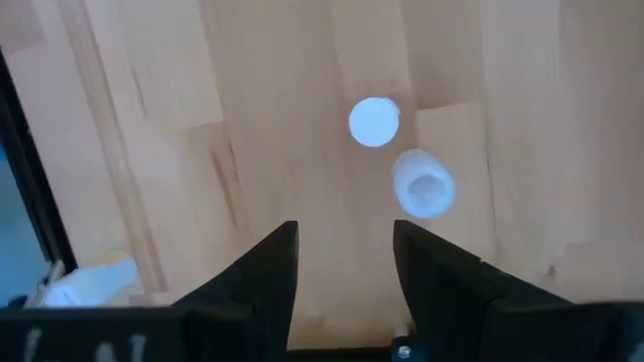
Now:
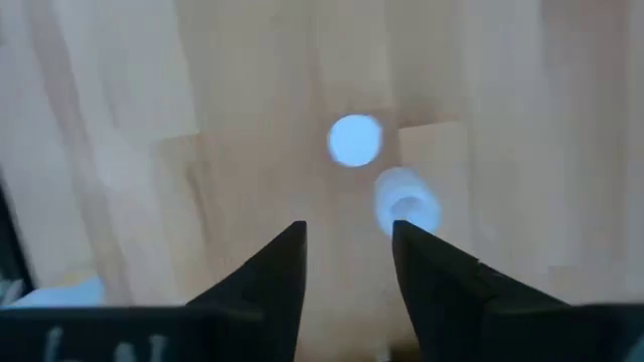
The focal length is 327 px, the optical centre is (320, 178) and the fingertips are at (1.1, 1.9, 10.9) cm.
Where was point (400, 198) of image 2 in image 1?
[418, 177]
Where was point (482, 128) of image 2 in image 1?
[499, 109]
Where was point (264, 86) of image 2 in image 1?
[284, 73]
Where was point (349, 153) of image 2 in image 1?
[368, 134]
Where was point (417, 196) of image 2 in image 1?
[434, 176]
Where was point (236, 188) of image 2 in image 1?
[260, 172]
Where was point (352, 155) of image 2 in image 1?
[371, 136]
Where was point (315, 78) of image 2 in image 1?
[334, 63]
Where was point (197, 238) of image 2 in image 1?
[224, 222]
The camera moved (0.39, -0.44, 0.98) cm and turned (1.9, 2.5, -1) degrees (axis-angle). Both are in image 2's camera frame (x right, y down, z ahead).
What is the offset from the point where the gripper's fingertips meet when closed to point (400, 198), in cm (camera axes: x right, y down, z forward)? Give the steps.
Same point in image 1: (418, 177)
Lens distortion: small, but the point shifts too little to triangulate reliably
Estimated depth ≈ 16.8 cm
Right of the camera = (x - centre x) × depth / focal length = (400 - 320) × 16.8 / 327 = 4.1 cm
Down from the camera = (y - centre y) × depth / focal length = (198 - 178) × 16.8 / 327 = 1.0 cm
Offset = (right, down, depth) - fingertips = (4.1, 1.0, 16.8) - (1.1, 1.9, 10.9) = (3.0, -0.9, 5.9) cm
Is that point where the fingertips would close? no
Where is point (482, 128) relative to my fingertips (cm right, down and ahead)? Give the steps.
Same point in image 1: (499, 109)
Lens distortion: small
With the camera's turn undone = (499, 109) rotated by (-1.9, -2.5, 1) degrees = (481, 125)
Disparity in y = 125 - 128 = -3 px, too small to triangulate
Estimated depth ≈ 21.2 cm
Right of the camera = (x - centre x) × depth / focal length = (482 - 320) × 21.2 / 327 = 10.5 cm
Down from the camera = (y - centre y) × depth / focal length = (128 - 178) × 21.2 / 327 = -3.2 cm
Offset = (right, down, depth) - fingertips = (10.5, -3.2, 21.2) - (1.1, 1.9, 10.9) = (9.4, -5.1, 10.3) cm
Is that point where the fingertips would close? no
